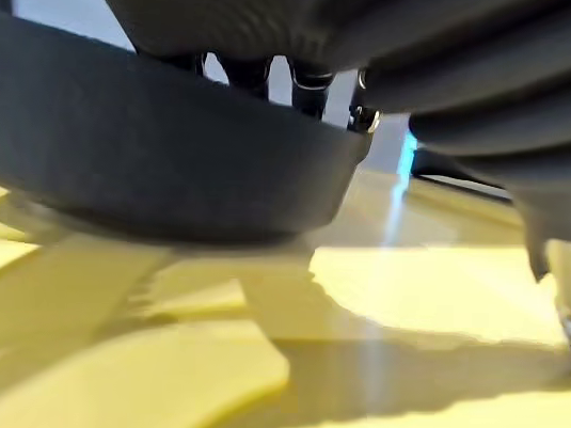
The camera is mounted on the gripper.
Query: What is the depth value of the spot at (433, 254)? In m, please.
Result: 0.163 m, roughly.
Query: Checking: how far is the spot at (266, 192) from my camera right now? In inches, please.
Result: Its depth is about 4.8 in.
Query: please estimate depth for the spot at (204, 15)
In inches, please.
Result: Somewhere near 2.8 in.
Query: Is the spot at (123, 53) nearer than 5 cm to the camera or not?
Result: No.
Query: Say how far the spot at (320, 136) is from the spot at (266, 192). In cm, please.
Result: It's about 2.7 cm.
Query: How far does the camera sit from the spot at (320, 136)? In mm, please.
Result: I'd say 121 mm.
